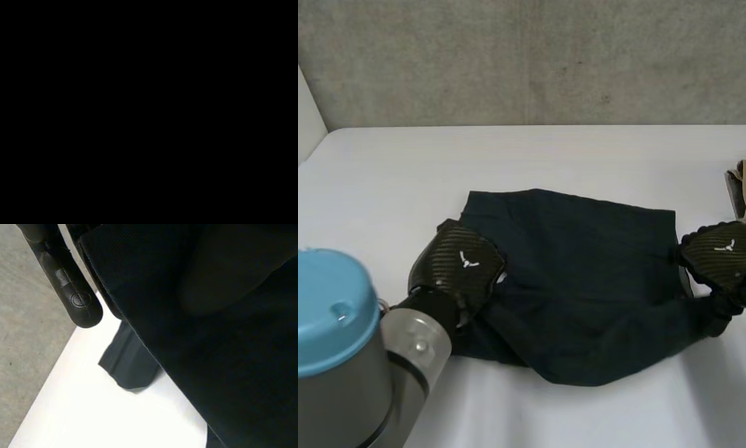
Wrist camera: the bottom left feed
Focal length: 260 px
Operator: What is the distance between the camera and the spot at [118, 354] in centimeters?
Robot: 42.1
Operator: What is the distance between the camera and the spot at [24, 389] in centimeters?
Robot: 69.6
Operator: What is the distance between the camera and the spot at [2, 294] in centimeters?
Robot: 64.9
Operator: What is the distance between the camera and the spot at [75, 414] in centimeters?
Robot: 45.7
Operator: What is the distance between the camera and the spot at [58, 410] in centimeters?
Robot: 52.9
Operator: What is the distance between the camera and the spot at [43, 367] in centimeters?
Robot: 71.6
Operator: Along the viewing direction, how far away is the spot at [43, 428] in centimeters?
Robot: 54.2
